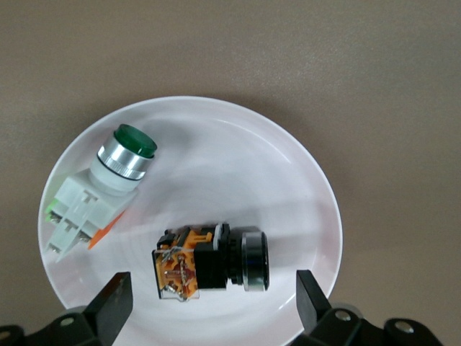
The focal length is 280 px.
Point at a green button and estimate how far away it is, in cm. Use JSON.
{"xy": [133, 140], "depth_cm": 14.6}
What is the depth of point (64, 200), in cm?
14.3
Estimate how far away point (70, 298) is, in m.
0.18
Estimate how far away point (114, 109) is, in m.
0.17
